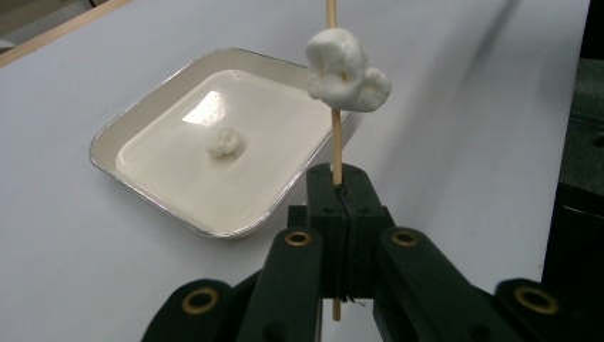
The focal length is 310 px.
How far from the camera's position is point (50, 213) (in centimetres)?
20.4

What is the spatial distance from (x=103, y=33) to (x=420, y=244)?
0.430m

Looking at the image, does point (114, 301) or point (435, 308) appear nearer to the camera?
point (435, 308)

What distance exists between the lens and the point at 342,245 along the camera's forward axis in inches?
3.18

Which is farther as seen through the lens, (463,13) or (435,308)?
(463,13)

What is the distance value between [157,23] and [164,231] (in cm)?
28.8

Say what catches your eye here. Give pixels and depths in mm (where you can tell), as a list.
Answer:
- thin wooden skewer (335,140)
- white marshmallow (348,70)
- shallow white tray (107,141): 223 mm

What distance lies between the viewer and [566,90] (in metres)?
0.228

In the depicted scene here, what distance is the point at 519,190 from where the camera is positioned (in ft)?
0.594

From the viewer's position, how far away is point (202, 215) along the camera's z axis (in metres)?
0.189

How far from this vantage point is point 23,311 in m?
0.165

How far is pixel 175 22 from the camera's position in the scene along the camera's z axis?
360 mm

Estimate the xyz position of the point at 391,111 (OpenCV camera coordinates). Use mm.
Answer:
(67, -45, 233)

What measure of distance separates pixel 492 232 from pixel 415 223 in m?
0.040

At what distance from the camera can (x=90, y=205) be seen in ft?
0.670

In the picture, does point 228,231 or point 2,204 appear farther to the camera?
point 2,204

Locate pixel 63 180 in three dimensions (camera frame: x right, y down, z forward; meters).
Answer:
(-0.172, 0.006, 0.221)

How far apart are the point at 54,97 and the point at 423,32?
13.99 inches
